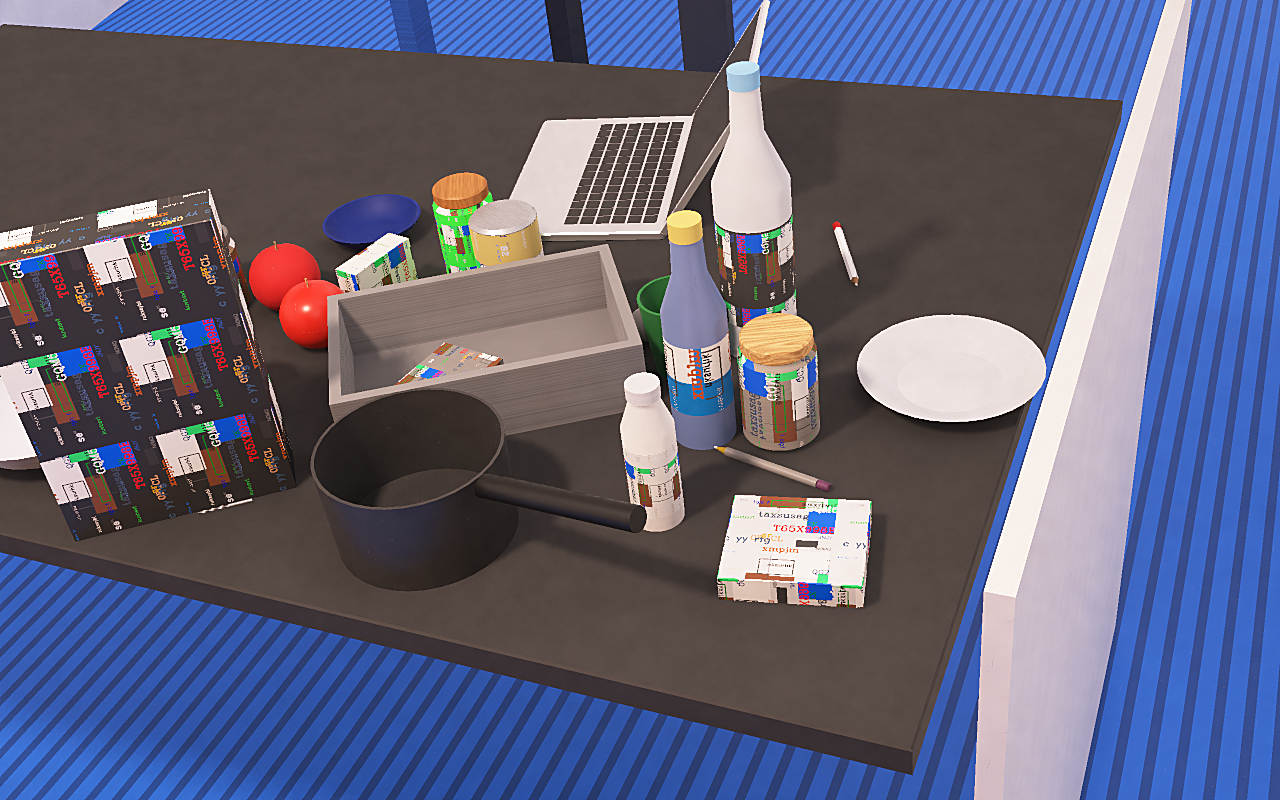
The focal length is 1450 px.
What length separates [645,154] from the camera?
1839mm

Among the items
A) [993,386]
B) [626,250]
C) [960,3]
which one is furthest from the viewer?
[960,3]

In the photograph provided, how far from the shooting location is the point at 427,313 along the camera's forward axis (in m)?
1.538

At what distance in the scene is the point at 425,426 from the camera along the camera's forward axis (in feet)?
4.421

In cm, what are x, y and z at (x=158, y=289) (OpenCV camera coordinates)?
(-41.0, -9.4, 123.3)

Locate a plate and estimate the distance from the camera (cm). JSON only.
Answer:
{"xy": [951, 368], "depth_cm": 141.8}

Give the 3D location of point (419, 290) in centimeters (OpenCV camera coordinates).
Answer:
(-23.1, -11.5, 152.1)

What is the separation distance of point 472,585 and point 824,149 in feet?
2.753

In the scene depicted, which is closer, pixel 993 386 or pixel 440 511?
pixel 440 511

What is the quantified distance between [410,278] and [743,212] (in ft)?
1.452

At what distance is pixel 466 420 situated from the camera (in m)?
1.331

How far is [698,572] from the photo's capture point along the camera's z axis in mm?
1229

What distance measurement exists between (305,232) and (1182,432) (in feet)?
5.763

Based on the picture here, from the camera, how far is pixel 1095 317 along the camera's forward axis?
3.792 ft

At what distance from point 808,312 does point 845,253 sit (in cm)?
11.1

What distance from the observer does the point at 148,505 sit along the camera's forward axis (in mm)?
1350

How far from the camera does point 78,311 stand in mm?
1225

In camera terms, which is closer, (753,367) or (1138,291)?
(753,367)
